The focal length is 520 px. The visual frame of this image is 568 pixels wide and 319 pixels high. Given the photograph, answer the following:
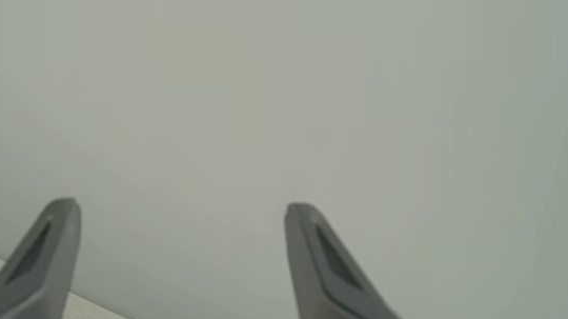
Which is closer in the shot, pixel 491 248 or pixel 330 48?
pixel 330 48

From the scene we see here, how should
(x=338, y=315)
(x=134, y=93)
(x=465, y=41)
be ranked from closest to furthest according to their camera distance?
1. (x=338, y=315)
2. (x=465, y=41)
3. (x=134, y=93)

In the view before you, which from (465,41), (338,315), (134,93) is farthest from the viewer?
(134,93)

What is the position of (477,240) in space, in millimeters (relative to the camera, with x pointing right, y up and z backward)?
(184, -80, -559)

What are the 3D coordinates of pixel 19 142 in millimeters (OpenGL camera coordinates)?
(-314, 21, -570)

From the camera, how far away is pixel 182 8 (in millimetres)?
496

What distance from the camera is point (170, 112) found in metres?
0.538

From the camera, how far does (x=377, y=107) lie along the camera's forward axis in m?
0.517

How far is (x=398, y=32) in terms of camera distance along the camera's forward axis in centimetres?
48.9

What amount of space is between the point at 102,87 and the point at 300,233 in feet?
1.591

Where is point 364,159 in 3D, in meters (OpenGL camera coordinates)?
(0.076, -0.001, -0.538)

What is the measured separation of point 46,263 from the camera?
8.5 cm

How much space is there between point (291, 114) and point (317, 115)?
0.024m

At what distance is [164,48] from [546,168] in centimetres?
36.9

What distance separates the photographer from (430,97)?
0.509 metres

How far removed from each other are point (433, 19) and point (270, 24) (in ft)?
0.453

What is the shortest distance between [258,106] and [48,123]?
24.4 centimetres

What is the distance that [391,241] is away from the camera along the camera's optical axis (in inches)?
22.41

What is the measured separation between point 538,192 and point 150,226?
15.35 inches

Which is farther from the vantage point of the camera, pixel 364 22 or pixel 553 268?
pixel 553 268

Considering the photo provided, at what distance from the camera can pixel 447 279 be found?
0.579 m

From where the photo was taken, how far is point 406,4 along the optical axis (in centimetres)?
48.1

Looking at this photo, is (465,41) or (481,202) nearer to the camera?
(465,41)
